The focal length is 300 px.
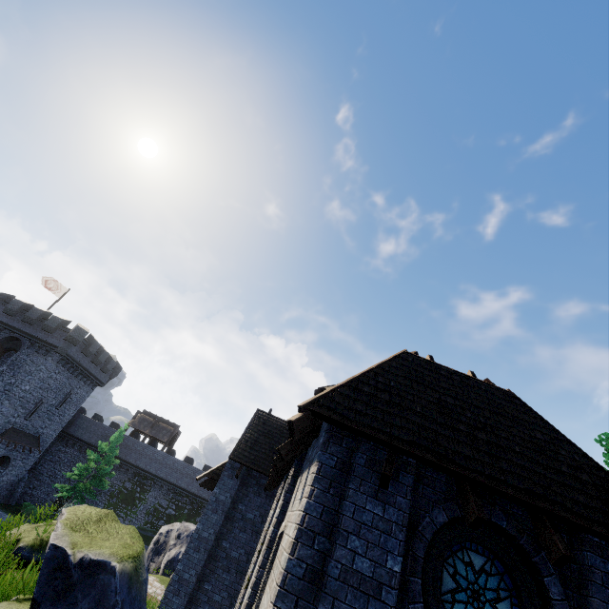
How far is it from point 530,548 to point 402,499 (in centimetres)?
223

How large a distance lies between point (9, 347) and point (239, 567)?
116ft

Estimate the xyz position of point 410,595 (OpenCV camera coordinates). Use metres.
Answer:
(1.53, 4.20, 4.39)

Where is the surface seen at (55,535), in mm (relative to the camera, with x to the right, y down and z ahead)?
(-3610, 3348, 4418)

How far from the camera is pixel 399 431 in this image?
5332mm

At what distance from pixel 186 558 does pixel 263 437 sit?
5.89 metres

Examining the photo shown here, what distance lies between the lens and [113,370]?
41.2 m

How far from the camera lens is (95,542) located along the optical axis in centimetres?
464

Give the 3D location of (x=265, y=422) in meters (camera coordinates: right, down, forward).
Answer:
(-2.33, 6.93, 17.95)

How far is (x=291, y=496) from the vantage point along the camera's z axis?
24.4ft

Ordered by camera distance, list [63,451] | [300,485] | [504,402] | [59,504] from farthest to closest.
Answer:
[63,451]
[59,504]
[504,402]
[300,485]

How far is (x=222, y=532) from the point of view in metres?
13.9

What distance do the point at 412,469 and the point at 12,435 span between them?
4075cm

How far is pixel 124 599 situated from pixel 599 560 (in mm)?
6911

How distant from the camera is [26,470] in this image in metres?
33.8

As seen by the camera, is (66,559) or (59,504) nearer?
(66,559)

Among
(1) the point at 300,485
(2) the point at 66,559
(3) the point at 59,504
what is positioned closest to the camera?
(2) the point at 66,559

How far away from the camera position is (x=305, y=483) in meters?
5.51

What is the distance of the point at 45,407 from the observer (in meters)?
33.1

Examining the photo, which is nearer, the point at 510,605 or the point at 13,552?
the point at 510,605

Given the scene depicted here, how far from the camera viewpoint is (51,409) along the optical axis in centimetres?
3409

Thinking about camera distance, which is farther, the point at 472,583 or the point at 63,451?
the point at 63,451

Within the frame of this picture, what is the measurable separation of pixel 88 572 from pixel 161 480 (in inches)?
1656
